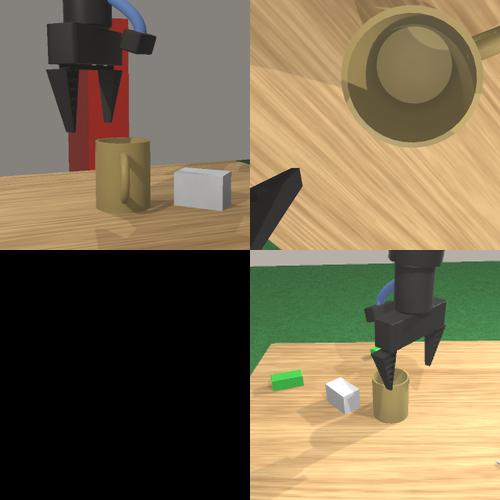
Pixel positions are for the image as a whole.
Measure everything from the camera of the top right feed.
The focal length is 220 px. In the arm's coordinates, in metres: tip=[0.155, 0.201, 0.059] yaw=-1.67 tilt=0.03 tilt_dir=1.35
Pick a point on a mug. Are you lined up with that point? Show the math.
Mug: pixel (419, 73)
Spot straight below the gripper: (414, 114)
Offset right in the image ≈ 0.004 m
Offset up in the image ≈ 0.037 m
Image right, in the arm's axes = (cos(yaw), sin(yaw)) = (cos(-1.67), sin(-1.67)) = (-0.099, -0.995)
Image up, in the arm's axes = (-sin(yaw), cos(yaw)) = (0.995, -0.099)
Move = offset right × image right + offset up × image up = 0.004 × (-0.099, -0.995) + 0.037 × (0.995, -0.099) = (0.036, -0.008) m
Goal = tip + move = (0.155, 0.201) + (0.036, -0.008) = (0.191, 0.193) m
Distance to move = √(0.036² + (-0.008)²) = 0.037 m
Lined up (within 0.02 m)? 0.037 ≥ 0.02, so no
